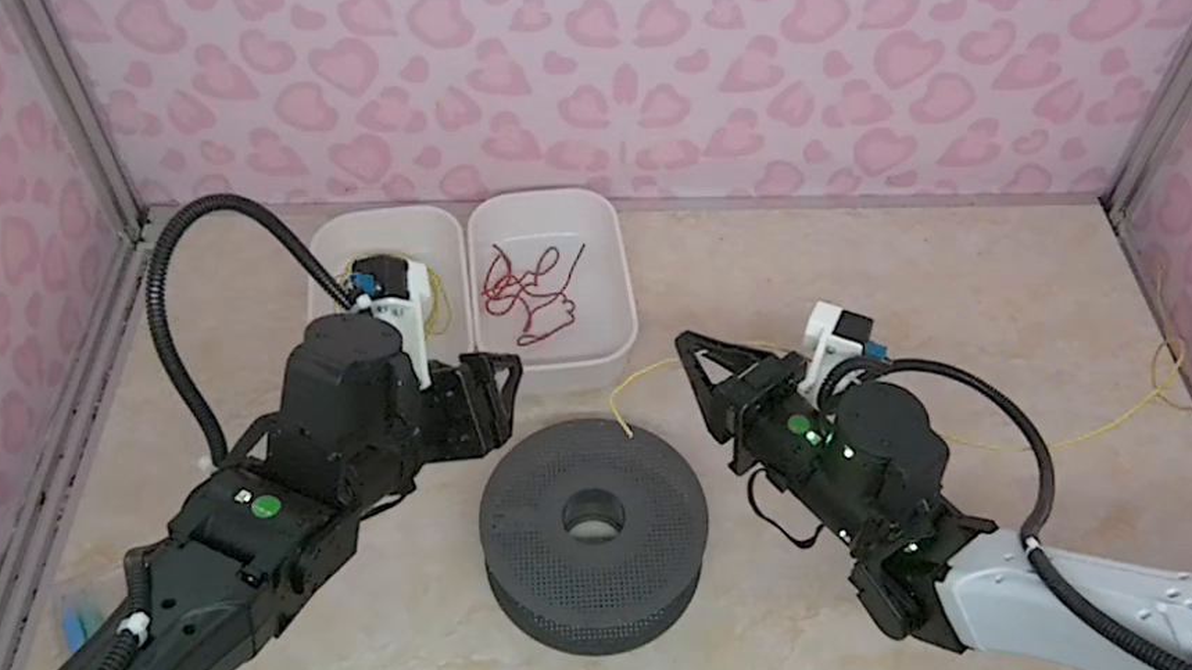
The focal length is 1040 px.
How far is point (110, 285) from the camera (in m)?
1.226
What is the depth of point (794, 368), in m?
0.733
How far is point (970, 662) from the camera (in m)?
0.889
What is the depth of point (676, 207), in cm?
123.5
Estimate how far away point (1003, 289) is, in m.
1.160
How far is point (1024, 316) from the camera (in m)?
1.134
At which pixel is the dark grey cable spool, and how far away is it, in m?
(611, 580), 0.863 m
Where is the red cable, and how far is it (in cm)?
(504, 286), 114.4 cm
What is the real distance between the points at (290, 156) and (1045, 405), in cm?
86.8
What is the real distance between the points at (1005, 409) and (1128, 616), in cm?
28.7
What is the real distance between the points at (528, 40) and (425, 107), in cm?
14.8
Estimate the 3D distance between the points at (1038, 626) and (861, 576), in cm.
12.1
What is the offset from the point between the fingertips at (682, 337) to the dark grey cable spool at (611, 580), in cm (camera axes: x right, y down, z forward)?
-5.4, 20.3, 4.3
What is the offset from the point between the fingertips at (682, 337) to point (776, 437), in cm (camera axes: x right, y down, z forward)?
5.7, 6.7, -8.6
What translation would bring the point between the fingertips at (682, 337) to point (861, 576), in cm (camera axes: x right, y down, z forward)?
10.3, 15.1, -13.7
